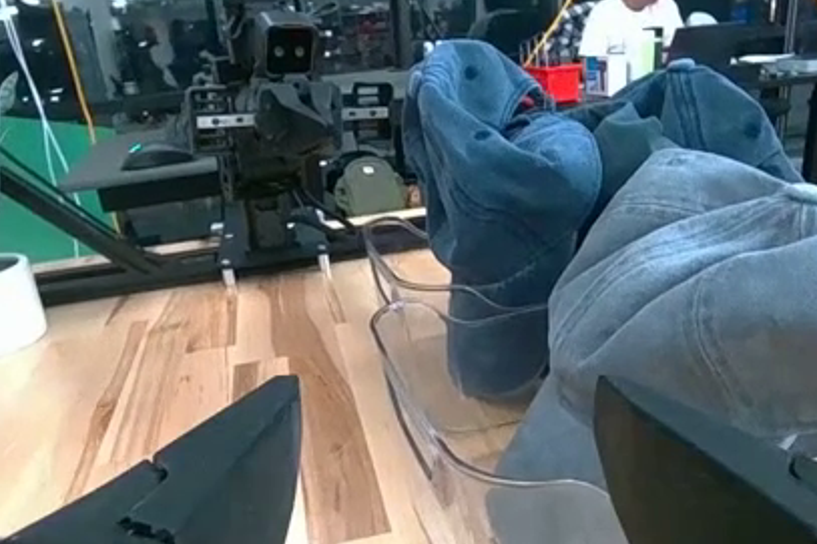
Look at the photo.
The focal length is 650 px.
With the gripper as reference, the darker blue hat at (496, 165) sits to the right.
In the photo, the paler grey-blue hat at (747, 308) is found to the right of the gripper.
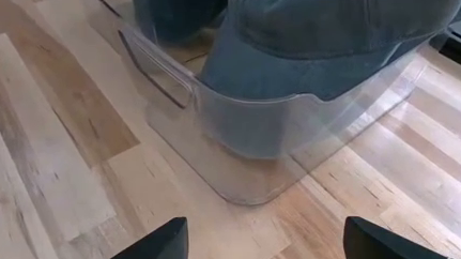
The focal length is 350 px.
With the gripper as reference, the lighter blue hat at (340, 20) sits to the right.
